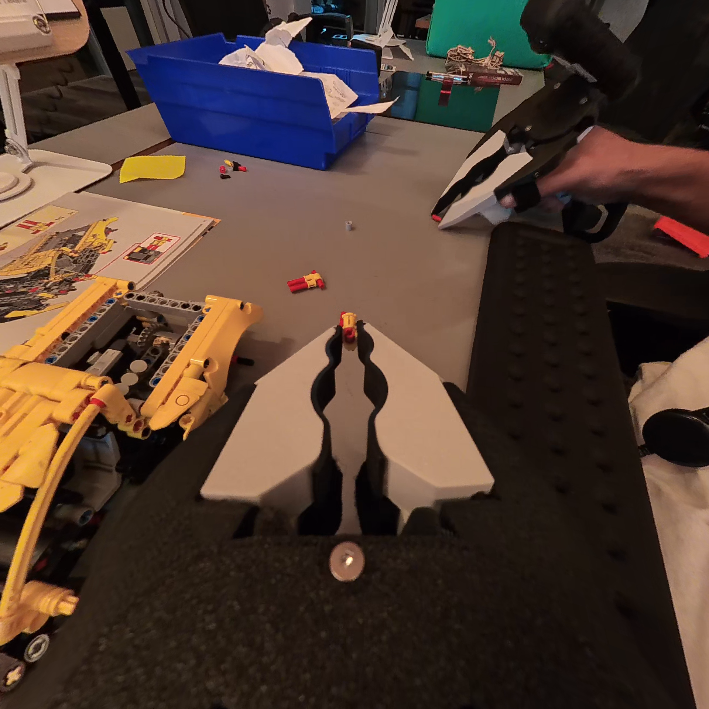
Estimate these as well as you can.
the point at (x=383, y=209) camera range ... 37.0 centimeters
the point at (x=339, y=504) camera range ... 16.6 centimeters
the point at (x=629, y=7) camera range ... 375.2 centimeters
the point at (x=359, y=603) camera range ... 4.5 centimeters
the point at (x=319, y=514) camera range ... 16.3 centimeters
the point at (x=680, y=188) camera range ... 28.4 centimeters
